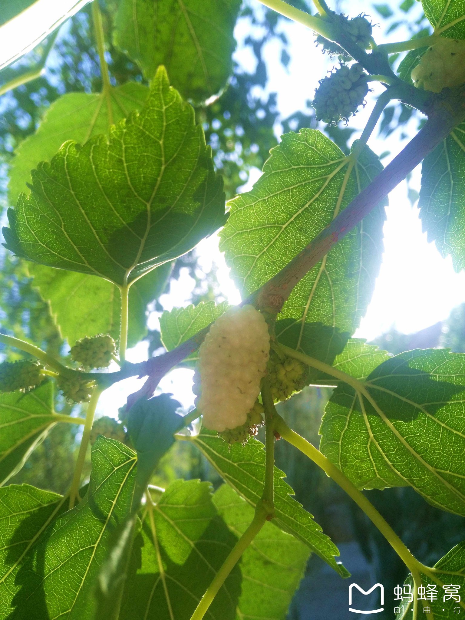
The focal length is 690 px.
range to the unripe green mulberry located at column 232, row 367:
12.6 centimeters
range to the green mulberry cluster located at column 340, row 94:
14.4 centimeters
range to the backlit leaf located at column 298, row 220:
16.0 centimeters
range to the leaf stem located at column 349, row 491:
13.6 centimeters
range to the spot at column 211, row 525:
17.6 centimeters
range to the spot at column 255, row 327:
12.7 centimeters
